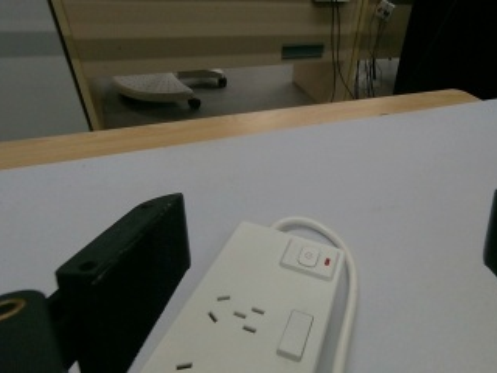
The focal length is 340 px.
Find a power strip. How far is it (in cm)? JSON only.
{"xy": [252, 322], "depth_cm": 19.6}
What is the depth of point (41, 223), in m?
0.269
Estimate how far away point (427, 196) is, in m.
0.352
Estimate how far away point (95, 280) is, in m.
0.060
